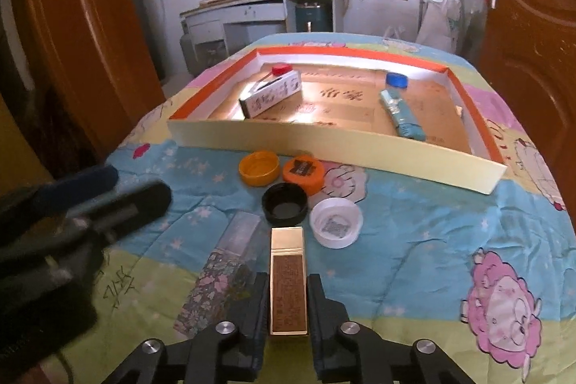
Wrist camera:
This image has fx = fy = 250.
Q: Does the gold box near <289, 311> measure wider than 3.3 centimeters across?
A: no
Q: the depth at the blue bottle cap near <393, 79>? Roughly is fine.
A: 26 centimeters
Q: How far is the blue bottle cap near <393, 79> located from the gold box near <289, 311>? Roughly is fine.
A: 30 centimeters
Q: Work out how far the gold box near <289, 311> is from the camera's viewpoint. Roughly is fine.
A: 10 centimeters
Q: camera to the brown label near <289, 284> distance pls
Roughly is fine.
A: 11 centimeters
